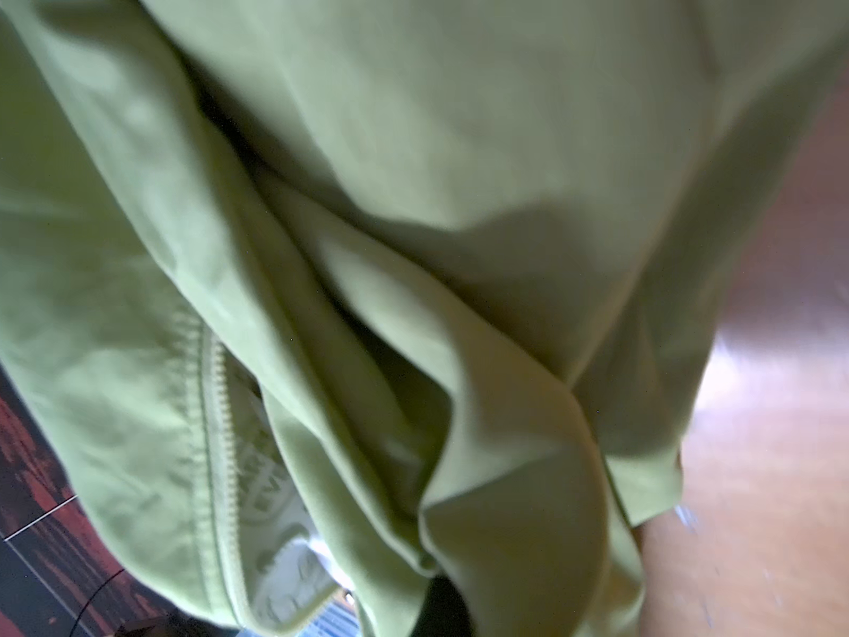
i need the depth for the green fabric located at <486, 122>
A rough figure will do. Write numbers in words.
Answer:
seven centimetres
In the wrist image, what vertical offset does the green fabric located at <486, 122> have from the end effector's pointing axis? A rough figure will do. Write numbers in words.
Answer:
up by nine centimetres
